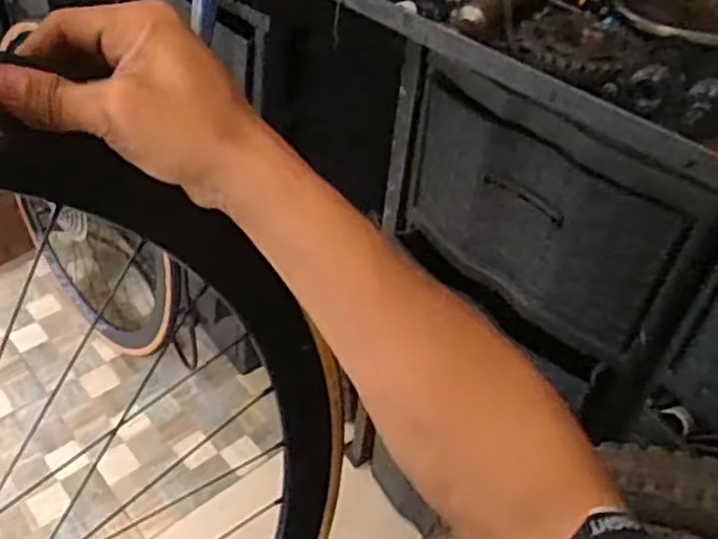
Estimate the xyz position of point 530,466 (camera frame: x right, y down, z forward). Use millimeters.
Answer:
(77, 91, 349)

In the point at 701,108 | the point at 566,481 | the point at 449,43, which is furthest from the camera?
the point at 449,43

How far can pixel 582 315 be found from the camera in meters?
0.783

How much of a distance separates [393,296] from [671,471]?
0.429 metres

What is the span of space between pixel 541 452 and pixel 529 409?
0.020 m

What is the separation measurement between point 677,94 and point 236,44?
0.624 metres

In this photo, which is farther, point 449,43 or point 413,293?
point 449,43

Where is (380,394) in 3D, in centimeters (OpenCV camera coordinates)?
(0.9, 6.3, 36.7)

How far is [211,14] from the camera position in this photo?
956mm

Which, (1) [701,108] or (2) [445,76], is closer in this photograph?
(1) [701,108]

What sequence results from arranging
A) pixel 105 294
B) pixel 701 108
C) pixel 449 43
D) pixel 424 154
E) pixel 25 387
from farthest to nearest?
1. pixel 105 294
2. pixel 25 387
3. pixel 424 154
4. pixel 449 43
5. pixel 701 108

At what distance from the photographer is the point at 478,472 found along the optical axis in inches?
14.10

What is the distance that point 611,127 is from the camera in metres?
0.649

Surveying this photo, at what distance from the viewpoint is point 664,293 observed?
0.717 m

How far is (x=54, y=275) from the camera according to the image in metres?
1.550

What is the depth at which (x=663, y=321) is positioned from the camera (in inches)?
28.84

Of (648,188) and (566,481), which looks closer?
(566,481)

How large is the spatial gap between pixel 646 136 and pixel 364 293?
37.9 cm

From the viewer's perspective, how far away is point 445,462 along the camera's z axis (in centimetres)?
36.4

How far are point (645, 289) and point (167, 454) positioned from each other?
92.8cm

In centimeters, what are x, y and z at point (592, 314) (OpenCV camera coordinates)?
(23.4, 4.6, 77.6)

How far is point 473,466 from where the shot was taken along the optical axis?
35.8cm

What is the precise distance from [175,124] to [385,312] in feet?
0.435
